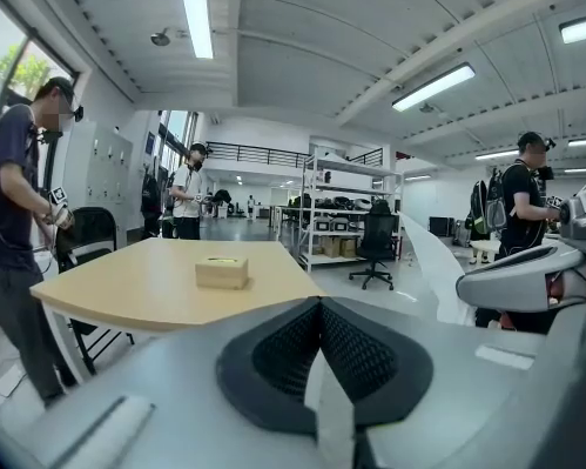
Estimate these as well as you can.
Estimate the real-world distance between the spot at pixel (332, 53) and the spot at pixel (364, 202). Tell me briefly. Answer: Approximately 2.35 m.
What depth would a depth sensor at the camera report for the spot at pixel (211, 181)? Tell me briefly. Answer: About 5.27 m from the camera.
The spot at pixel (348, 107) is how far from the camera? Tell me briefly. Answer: It's about 2.44 m away.
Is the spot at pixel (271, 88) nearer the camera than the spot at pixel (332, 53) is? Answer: nope
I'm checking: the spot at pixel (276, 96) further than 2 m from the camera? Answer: yep
